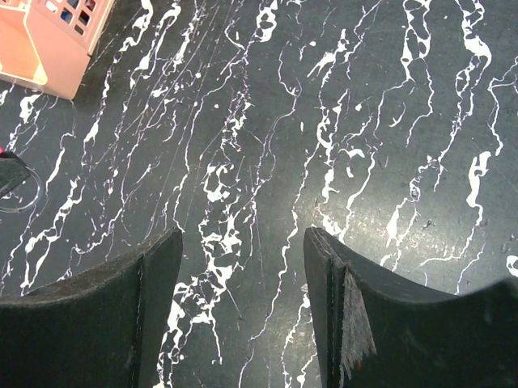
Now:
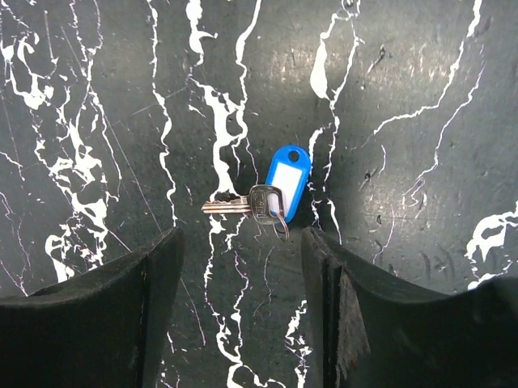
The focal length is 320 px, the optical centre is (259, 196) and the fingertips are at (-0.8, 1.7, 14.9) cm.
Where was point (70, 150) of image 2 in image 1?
[223, 230]
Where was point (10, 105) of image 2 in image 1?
[197, 195]
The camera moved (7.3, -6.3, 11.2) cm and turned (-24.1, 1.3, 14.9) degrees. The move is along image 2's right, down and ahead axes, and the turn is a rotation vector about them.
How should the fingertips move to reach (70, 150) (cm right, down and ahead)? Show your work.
Match in image 1: (223, 230)
Lens distortion: small
Without the rotation = (223, 230) rotated by (24.1, -1.3, -14.9) degrees = (206, 103)
Shift in x = 206 − 70 = 136 px
Pixels from centre = 206 − 259 = -53 px
Depth = (focal length × move right − pixels from centre × move ahead) / shift = (320 × 7.3 − (-53) × 11.2) / 136 = (2336 − (-593.6)) / 136 = 2929.6 / 136 = 21.5 cm
Right of the camera ≈ -12.9 cm
Down from the camera ≈ -3.2 cm
Offset = (right, down, depth) − fingertips = (-12.9, -3.2, 21.5) − (-0.8, 1.7, 14.9) = (-12.1, -4.9, 6.6) cm
Is that point where the fingertips would close? no
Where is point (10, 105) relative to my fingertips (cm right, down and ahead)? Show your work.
Match in image 1: (197, 195)
Lens distortion: small
Without the rotation = (197, 195) rotated by (24.1, -1.3, -14.9) degrees = (167, 73)
Shift in x = 167 − 10 = 157 px
Pixels from centre = 167 − 259 = -92 px
Depth = (focal length × move right − pixels from centre × move ahead) / shift = (320 × 7.3 − (-92) × 11.2) / 157 = (2336 − (-1030.4)) / 157 = 3366.4 / 157 = 21.4 cm
Right of the camera ≈ -16.9 cm
Down from the camera ≈ -6.3 cm
Offset = (right, down, depth) − fingertips = (-16.9, -6.3, 21.4) − (-0.8, 1.7, 14.9) = (-16.1, -8.0, 6.5) cm
Is that point where the fingertips would close? no
